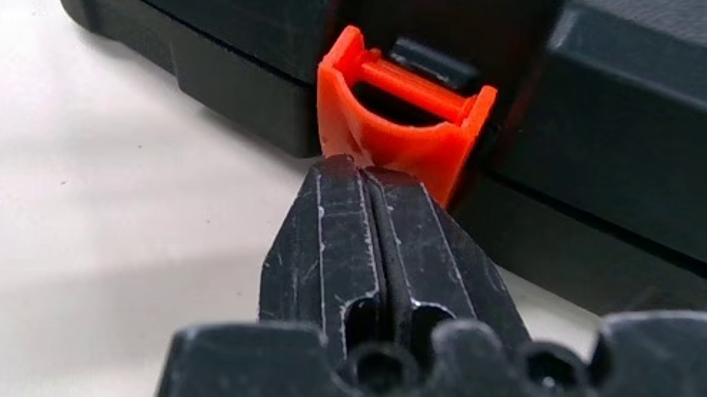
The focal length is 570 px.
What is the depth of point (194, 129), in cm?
14.7
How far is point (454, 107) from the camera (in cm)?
9.2
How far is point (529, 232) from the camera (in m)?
0.108
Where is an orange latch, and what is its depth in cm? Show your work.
Pixel: (433, 150)
Edge pixels: (318, 81), (472, 148)
Size in the image = √((472 - 318)² + (148 - 81)²) = 168 px
Actual size ≈ 2.7 cm
Depth = focal length · actual size / size in the image = 570 · 2.7 / 168 = 9.2 cm
